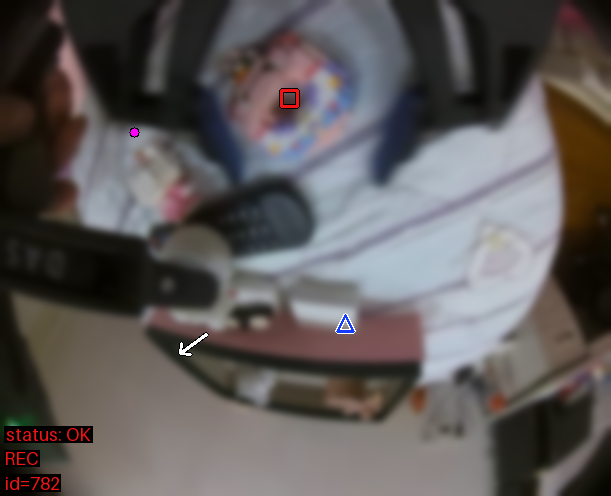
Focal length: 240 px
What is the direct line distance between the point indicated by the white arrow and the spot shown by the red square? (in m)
0.312
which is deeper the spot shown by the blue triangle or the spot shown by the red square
spot shown by the blue triangle
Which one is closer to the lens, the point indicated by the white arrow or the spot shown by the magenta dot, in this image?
spot shown by the magenta dot
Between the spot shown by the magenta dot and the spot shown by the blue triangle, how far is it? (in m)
0.209
